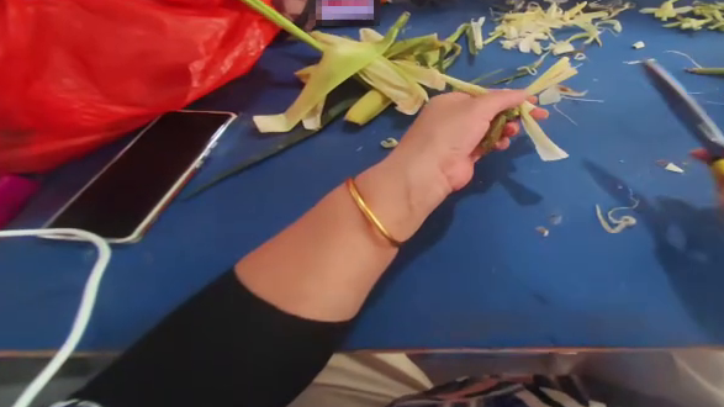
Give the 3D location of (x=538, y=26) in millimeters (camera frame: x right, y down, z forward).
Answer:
(204, -282, 400)

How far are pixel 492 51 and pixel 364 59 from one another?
0.15 m

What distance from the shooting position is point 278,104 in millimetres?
465

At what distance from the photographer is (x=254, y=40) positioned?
388 mm

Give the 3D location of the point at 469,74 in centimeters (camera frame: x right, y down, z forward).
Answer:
(10.9, -18.4, 39.9)

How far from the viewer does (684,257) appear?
248 millimetres

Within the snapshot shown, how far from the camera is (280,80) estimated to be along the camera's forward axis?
1.572 ft

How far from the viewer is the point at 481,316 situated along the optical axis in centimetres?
28.3

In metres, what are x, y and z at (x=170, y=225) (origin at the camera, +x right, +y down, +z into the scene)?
(-0.142, 0.016, 0.394)

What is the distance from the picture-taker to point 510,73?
38.0 centimetres

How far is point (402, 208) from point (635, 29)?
1.384 feet

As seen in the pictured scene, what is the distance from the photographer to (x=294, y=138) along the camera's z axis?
0.41 metres

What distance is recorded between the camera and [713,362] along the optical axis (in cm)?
31.6

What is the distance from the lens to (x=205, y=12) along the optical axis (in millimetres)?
382
